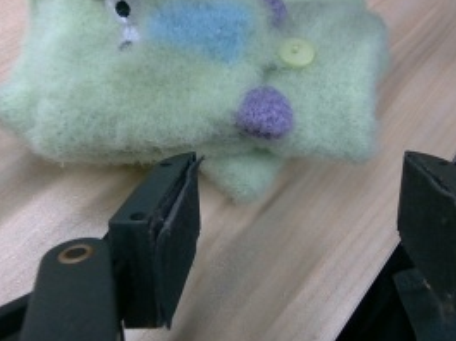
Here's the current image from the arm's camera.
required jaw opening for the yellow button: 1.2 cm.
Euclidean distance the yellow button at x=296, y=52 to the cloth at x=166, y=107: 4.9 cm.
